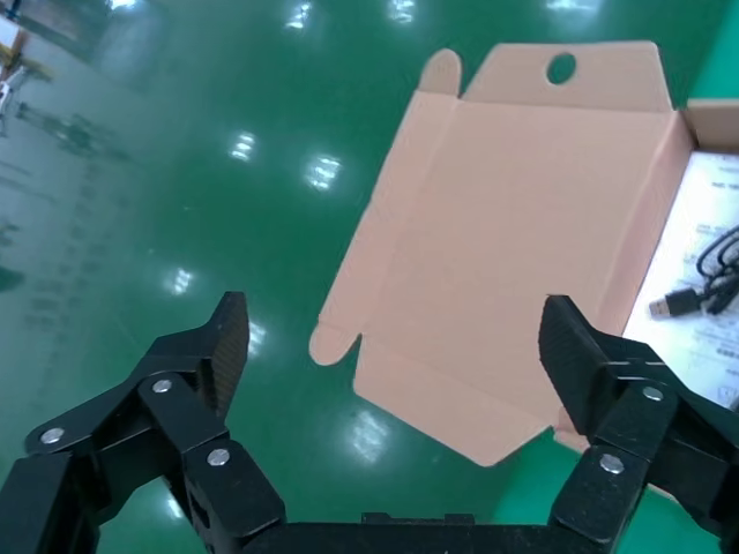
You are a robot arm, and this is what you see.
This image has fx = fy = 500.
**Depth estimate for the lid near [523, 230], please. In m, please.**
0.399 metres

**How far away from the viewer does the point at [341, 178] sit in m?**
0.567 metres

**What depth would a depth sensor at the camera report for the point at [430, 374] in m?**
0.404 metres

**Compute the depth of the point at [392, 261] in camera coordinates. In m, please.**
0.466 metres

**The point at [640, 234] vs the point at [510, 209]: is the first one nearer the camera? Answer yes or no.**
Yes

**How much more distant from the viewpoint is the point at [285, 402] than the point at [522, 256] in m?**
0.120 metres

